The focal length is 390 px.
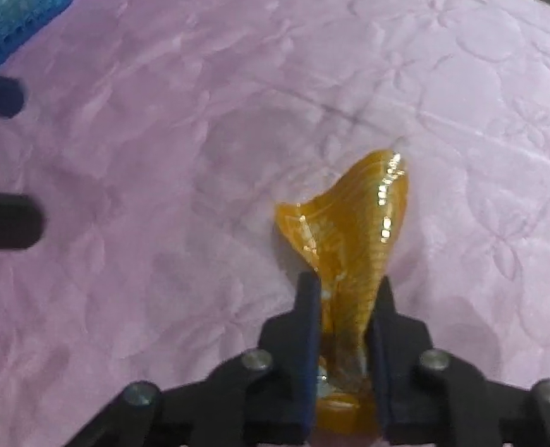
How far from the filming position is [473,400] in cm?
6.3

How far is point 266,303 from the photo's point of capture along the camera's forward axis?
13.5 centimetres

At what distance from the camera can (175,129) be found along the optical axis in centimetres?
17.7

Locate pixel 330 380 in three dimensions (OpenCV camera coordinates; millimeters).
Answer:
(15, 48, 110)

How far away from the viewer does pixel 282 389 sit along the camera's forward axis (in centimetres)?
7.9

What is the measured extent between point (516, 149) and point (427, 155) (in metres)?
0.047

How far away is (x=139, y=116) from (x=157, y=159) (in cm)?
3.3

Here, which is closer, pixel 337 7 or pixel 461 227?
pixel 461 227

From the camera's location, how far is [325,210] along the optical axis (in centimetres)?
13.0

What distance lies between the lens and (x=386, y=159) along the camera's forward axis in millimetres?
114

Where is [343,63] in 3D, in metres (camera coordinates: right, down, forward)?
(0.035, -0.084, 0.190)

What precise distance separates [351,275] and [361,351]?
0.023 m

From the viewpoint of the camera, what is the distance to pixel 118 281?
144 mm

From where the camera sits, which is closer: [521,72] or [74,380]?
[74,380]

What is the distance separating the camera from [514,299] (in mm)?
123

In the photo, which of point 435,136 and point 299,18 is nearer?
point 435,136

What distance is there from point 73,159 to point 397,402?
178 mm

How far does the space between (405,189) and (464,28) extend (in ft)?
0.531

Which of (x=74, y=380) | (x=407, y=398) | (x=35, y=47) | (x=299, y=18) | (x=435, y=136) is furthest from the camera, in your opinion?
(x=35, y=47)

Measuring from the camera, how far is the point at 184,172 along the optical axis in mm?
165

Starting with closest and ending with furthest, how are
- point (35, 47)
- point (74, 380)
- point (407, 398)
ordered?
1. point (407, 398)
2. point (74, 380)
3. point (35, 47)

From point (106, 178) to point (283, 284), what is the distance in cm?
9.6

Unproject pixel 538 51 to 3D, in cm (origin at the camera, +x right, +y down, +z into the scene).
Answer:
(16.6, -10.9, 18.7)
